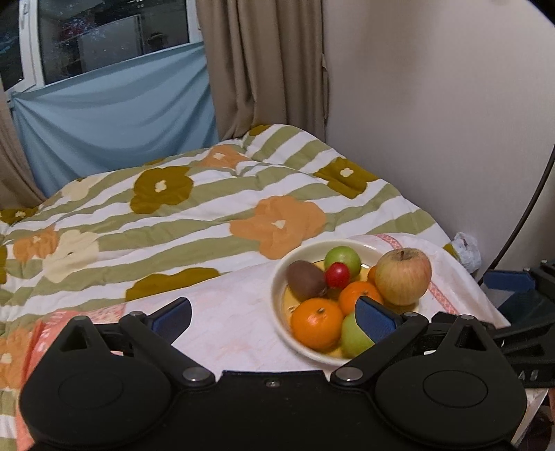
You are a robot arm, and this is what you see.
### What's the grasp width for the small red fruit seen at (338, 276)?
Close to 32mm.

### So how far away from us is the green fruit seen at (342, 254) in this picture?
About 334mm from the camera.

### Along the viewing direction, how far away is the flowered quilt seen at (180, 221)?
757mm, roughly.

